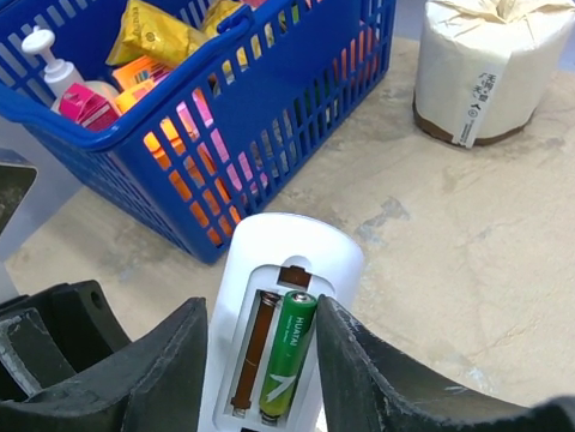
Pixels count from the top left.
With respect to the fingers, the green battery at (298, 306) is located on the right.
